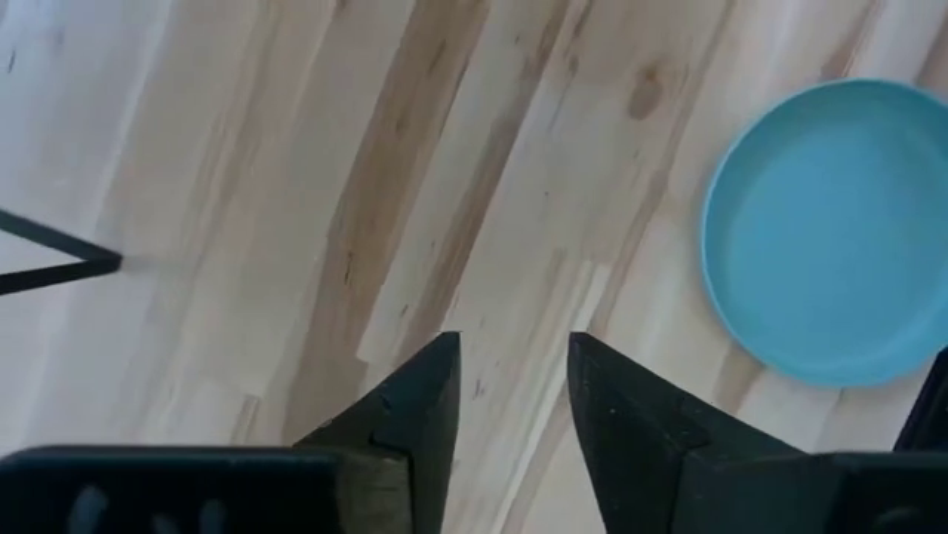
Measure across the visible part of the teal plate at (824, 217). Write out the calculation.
True size ≈ 18.8 cm
Edge pixels: (824, 85), (824, 384)
Apparent size = 384 - 85 = 299 px
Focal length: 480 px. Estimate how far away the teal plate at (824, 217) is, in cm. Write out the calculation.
Depth = focal length × true size / apparent size = 480 × 18.8 / 299 = 30.2 cm
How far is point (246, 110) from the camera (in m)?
0.29
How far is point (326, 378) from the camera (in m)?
0.31
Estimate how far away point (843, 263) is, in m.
0.31
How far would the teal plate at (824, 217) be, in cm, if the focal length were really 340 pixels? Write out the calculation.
Depth = focal length × true size / apparent size = 340 × 18.8 / 299 = 21.4 cm
